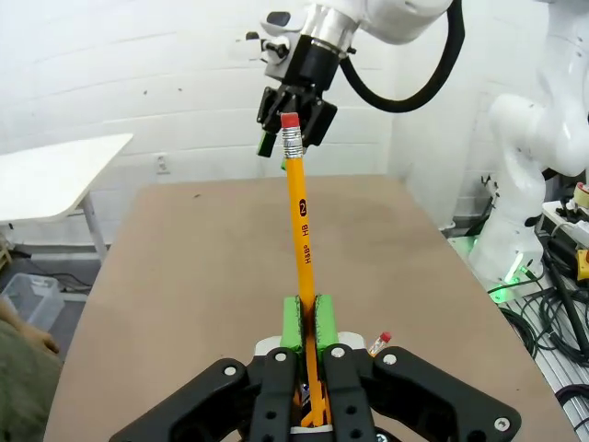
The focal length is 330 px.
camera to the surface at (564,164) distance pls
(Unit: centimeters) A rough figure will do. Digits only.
45
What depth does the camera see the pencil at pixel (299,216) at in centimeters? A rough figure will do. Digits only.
14
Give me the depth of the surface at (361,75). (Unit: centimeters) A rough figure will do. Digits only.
143
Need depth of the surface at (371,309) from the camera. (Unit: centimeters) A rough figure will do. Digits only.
42
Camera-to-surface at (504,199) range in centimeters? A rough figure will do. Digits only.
59
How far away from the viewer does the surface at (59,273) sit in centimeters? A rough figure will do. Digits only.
159
